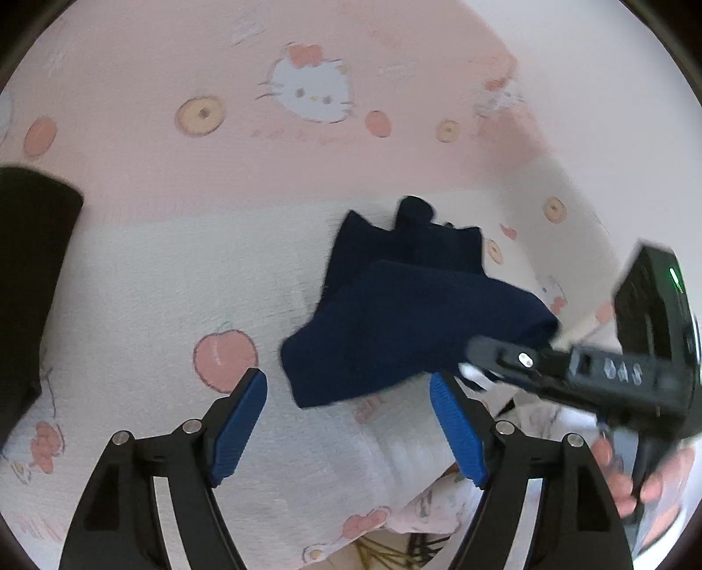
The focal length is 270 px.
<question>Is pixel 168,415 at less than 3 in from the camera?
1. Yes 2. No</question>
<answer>2</answer>
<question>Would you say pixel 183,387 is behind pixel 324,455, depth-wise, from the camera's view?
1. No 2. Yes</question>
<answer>1</answer>
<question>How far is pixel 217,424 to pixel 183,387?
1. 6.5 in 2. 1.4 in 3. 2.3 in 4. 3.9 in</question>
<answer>1</answer>
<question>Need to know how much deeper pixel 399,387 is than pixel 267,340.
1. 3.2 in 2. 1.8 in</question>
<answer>2</answer>
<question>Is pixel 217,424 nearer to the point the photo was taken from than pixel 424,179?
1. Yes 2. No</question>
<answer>1</answer>
